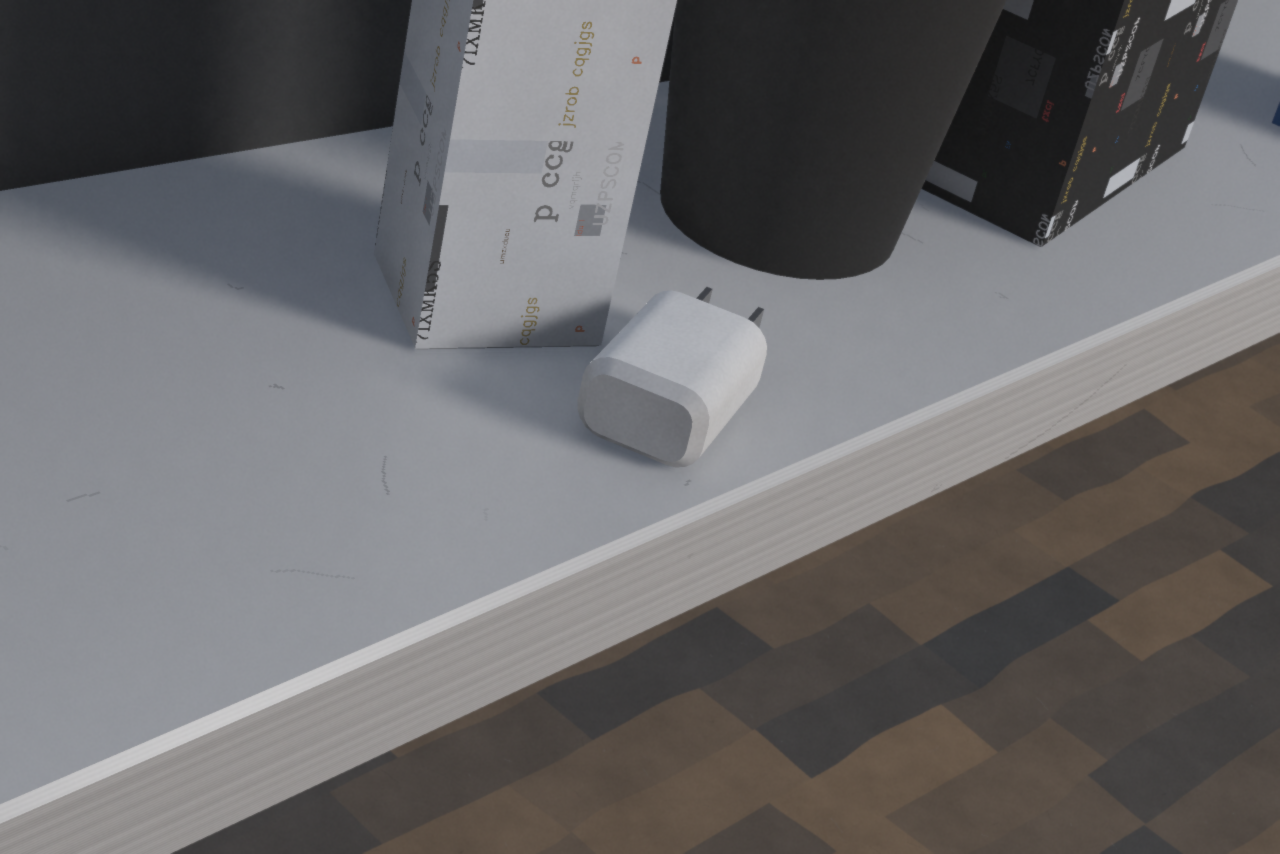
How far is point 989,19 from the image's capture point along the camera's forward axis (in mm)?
540

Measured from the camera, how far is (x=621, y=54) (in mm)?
483

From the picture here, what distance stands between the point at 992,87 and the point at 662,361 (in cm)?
15.6

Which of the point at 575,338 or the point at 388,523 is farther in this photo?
the point at 575,338

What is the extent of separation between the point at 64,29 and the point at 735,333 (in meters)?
0.162

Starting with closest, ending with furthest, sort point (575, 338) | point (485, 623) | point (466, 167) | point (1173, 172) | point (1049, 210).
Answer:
point (485, 623)
point (466, 167)
point (575, 338)
point (1049, 210)
point (1173, 172)

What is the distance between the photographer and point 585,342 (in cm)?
52.4

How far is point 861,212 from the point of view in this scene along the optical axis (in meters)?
0.560

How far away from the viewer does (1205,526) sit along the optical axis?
206.7cm

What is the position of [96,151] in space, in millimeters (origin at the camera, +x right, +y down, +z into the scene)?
(-125, -63, 542)

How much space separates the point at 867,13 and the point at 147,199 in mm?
169

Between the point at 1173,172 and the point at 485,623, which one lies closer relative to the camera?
the point at 485,623

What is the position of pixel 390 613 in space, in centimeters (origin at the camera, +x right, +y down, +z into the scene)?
(-4.6, 3.4, 43.6)

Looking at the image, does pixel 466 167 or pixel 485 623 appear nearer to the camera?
pixel 485 623

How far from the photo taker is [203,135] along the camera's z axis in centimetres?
55.8

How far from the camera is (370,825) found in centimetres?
157.0

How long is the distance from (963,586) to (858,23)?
1434 mm

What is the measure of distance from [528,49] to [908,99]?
0.106m

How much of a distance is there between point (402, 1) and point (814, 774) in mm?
1194

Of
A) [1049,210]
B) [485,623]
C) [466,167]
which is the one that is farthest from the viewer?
[1049,210]

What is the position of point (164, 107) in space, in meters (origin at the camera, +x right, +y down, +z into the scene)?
(-0.110, -0.074, 0.546)

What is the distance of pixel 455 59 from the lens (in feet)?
1.563

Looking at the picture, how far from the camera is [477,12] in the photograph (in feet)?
1.530
